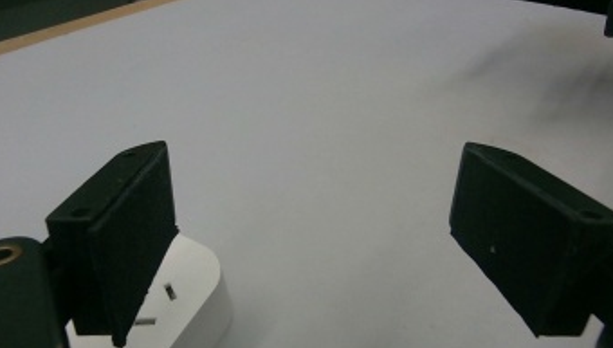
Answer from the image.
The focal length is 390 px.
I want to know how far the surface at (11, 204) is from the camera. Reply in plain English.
The surface at (11, 204) sits about 21.9cm away.

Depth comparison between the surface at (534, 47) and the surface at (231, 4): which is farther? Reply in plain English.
The surface at (231, 4) is the more distant one.

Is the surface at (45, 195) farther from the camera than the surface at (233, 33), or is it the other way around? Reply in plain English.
The surface at (233, 33) sits farther back.

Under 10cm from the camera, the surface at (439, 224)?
No.

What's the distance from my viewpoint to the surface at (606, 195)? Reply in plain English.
Close to 23.3cm.

